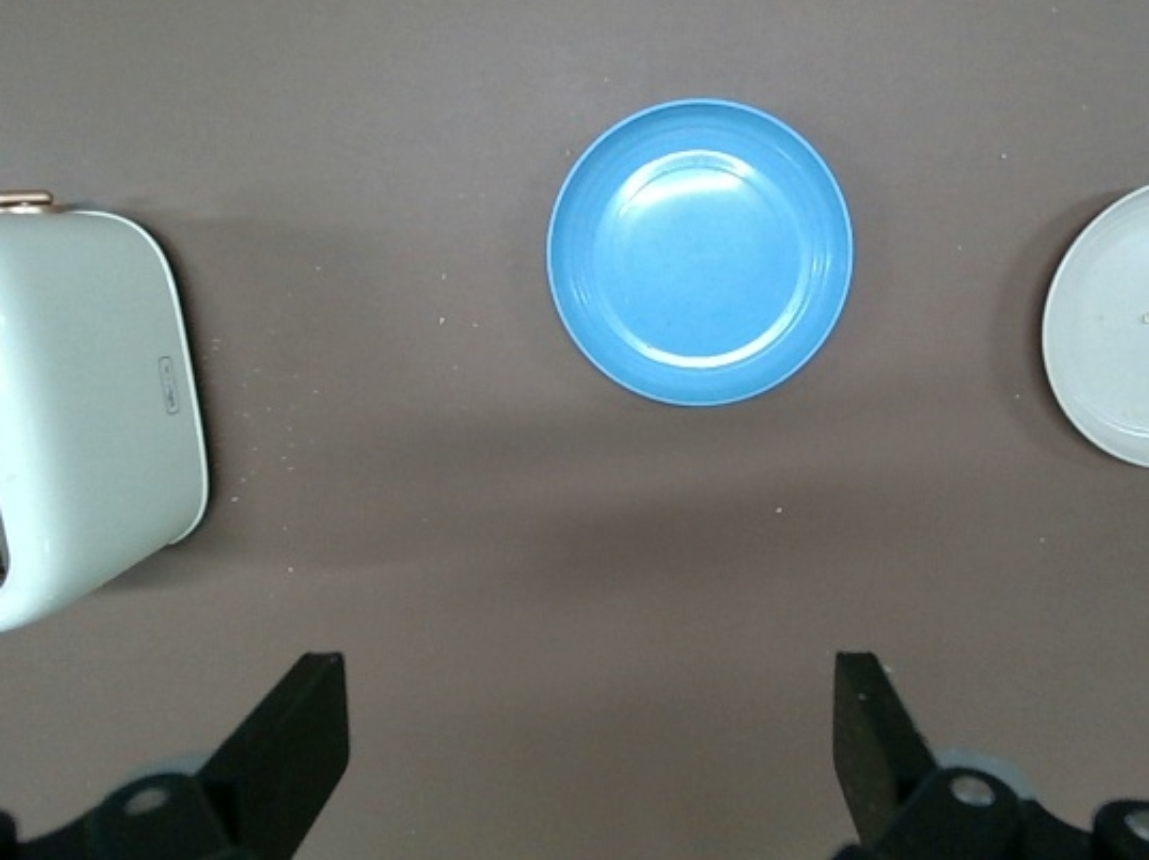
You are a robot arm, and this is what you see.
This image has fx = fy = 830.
Along the camera's viewing axis, the white toaster at column 71, row 342 is 44.7 cm out.
Taking depth into account, the blue plate at column 703, row 229 and the white toaster at column 71, row 342 are 37.5 cm apart.
Width-wise, the blue plate at column 703, row 229 comes in at 19.8 cm.
